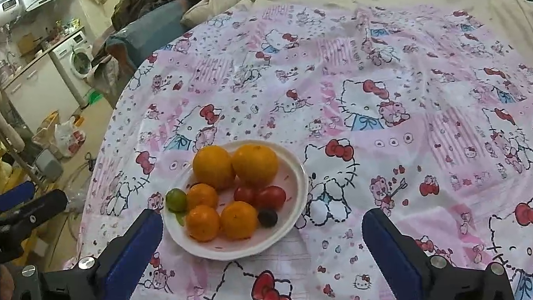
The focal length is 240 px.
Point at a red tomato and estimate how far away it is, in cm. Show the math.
Pixel: (272, 197)
Endpoints: (256, 195), (286, 199)
Span in pixels = √((286 - 256)² + (199 - 195)²) = 30 px
True span ≈ 3.8 cm
Distance = focal length · true span / span in pixels = 240 · 3.8 / 30 = 30.4 cm
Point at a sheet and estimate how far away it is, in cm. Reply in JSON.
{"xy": [415, 113], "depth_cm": 32.0}
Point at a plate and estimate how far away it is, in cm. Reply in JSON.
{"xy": [290, 177], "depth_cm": 32.7}
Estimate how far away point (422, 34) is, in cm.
49.4
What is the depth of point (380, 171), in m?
0.288
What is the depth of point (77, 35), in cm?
207.1
